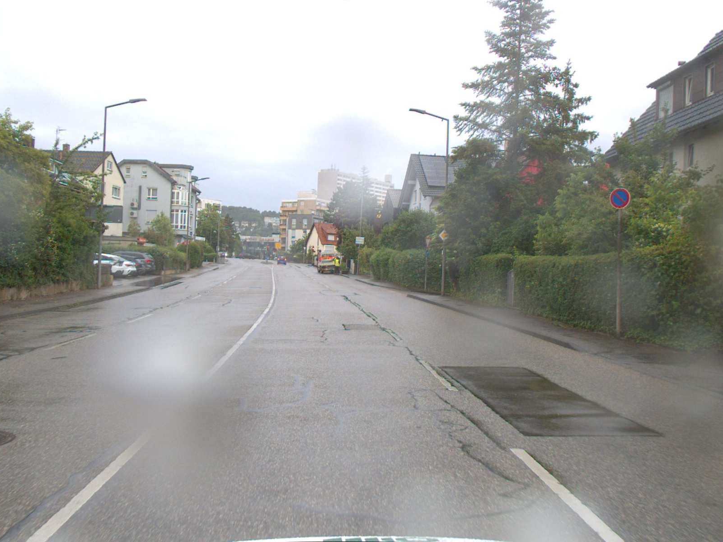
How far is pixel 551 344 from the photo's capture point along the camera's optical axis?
14.7 metres

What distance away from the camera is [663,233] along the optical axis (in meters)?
16.4

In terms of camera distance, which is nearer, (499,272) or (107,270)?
(499,272)

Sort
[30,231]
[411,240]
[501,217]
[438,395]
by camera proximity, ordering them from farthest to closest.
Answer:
[411,240], [501,217], [30,231], [438,395]

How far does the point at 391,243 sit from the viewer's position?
2248 inches

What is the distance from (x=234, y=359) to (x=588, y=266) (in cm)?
919

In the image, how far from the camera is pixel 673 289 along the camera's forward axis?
1407 centimetres

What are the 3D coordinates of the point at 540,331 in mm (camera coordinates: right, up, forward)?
(4045, -1296, 16591)

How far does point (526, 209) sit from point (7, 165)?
18.7 metres

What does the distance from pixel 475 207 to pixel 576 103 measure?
8.36 m

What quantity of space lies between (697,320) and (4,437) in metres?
12.0

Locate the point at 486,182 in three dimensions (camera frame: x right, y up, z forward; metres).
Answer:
(5.19, 3.49, 30.46)

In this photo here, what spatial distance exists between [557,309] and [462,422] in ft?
44.8

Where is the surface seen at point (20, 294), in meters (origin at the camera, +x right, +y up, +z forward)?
(-11.68, -0.77, 24.69)

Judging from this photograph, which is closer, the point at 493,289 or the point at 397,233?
the point at 493,289

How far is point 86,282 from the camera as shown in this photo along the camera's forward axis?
1280 inches

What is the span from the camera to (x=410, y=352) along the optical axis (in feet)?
43.5

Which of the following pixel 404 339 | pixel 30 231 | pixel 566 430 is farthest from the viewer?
pixel 30 231

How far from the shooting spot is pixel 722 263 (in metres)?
13.4

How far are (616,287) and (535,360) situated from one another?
14.8 feet

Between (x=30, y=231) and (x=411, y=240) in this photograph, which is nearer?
(x=30, y=231)

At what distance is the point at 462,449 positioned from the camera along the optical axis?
634 centimetres

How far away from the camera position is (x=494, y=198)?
104ft
